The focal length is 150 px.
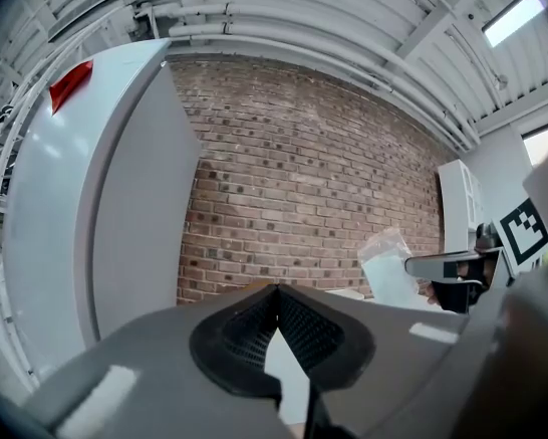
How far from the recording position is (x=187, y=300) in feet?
2.27

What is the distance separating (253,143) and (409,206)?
51.91 inches

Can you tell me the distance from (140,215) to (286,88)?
120.8cm

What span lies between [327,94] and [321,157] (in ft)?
2.07

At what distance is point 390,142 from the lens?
3.390 ft

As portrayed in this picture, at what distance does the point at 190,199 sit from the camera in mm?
740

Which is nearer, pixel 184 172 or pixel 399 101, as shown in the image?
pixel 184 172

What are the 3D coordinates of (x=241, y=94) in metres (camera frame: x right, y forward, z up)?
(-0.229, 0.839, 0.849)

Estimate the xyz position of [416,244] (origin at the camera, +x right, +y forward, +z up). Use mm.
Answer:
(1195, 984, -226)

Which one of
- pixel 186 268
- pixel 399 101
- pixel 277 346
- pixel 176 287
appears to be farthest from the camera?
pixel 399 101

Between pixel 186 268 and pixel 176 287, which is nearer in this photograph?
pixel 176 287

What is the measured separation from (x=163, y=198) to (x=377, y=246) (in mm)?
593

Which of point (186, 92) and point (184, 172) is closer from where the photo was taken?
point (184, 172)

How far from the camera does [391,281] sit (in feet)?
0.60

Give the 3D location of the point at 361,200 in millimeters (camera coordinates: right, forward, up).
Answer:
(583, 911, 124)

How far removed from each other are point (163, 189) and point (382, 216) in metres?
1.25

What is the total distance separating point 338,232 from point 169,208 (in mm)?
866

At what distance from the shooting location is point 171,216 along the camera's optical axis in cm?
52.5

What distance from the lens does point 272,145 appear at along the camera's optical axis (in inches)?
33.02

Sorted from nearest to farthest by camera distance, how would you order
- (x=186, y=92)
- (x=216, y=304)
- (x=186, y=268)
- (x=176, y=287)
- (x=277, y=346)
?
(x=216, y=304)
(x=277, y=346)
(x=176, y=287)
(x=186, y=268)
(x=186, y=92)

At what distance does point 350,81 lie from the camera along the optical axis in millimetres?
1048

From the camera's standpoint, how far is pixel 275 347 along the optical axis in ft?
1.34

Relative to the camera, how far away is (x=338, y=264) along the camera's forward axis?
33.31 inches
